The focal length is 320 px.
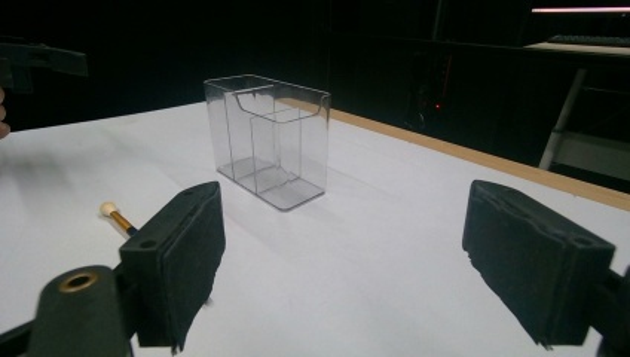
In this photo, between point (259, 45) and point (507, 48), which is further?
point (259, 45)

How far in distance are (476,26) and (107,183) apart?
1.989 m

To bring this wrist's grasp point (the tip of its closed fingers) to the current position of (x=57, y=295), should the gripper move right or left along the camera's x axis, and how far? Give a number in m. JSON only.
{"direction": "left", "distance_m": 0.052}

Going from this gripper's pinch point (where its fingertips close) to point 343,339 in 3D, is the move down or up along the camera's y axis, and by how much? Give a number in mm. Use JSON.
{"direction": "down", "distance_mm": 86}

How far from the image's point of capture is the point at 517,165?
0.453 m

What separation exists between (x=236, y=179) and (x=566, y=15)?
1.587 metres

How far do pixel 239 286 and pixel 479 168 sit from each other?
1.046 feet

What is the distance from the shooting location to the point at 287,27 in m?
1.297

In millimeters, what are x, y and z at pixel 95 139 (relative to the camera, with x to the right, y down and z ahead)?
(-311, -56, 456)

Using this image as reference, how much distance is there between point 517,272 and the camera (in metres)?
0.074

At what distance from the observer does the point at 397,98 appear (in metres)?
1.629

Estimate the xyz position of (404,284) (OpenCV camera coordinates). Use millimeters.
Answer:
(63, 74, 223)

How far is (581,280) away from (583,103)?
5.678 ft

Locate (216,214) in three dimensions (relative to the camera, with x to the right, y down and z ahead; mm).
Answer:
(-26, 10, 87)

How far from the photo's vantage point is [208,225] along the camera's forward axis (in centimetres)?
8.2

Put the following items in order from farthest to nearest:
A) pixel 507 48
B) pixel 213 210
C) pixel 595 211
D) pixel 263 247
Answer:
pixel 507 48
pixel 595 211
pixel 263 247
pixel 213 210

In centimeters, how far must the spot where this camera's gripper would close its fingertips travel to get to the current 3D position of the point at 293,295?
12.5

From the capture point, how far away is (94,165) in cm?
38.3

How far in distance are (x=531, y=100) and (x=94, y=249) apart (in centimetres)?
197.6

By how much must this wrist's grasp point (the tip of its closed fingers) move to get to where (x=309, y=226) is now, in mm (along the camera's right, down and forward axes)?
(-13, 36, 170)

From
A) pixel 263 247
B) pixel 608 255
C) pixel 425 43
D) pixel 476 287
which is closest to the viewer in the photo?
pixel 608 255

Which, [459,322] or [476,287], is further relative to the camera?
[476,287]

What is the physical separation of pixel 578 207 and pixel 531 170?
13.5 centimetres

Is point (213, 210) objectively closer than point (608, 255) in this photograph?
No

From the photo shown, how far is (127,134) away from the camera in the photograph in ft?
1.559

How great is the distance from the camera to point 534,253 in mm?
70

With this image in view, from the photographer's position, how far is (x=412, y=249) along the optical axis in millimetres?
258
